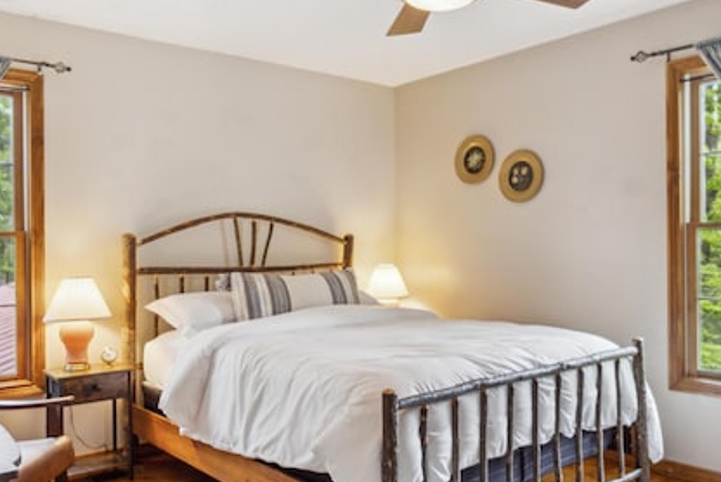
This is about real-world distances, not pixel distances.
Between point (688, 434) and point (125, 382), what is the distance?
313 cm

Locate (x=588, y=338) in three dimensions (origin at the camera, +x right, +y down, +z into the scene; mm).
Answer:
(1101, 478, 3231)

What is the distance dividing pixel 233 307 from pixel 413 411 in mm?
1848

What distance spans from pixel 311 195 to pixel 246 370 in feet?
7.53

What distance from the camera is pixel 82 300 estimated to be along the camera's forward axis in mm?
3515

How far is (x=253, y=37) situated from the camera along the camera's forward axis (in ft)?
13.8

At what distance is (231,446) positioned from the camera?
2.85 metres

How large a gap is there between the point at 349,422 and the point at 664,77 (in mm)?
2809

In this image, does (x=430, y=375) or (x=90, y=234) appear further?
(x=90, y=234)

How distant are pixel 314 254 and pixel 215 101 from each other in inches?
51.1

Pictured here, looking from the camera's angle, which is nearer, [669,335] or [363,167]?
[669,335]

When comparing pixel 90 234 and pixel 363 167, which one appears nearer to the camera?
pixel 90 234

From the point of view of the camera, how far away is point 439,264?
16.8ft

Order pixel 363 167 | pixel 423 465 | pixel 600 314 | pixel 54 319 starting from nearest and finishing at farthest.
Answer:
pixel 423 465 < pixel 54 319 < pixel 600 314 < pixel 363 167

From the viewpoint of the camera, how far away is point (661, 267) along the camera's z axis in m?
3.84

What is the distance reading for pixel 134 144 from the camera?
4.10 meters

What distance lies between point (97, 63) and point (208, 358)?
2.01 meters

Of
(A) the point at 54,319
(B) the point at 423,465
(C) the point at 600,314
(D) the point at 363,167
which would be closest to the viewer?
(B) the point at 423,465

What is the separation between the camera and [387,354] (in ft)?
9.06

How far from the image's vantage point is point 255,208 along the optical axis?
4645 millimetres

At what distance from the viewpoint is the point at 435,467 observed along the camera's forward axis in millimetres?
2346

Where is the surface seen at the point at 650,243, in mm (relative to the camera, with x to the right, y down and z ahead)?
(1666, 20, 3884)

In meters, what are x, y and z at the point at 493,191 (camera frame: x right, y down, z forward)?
(0.93, -0.34, 4.75)
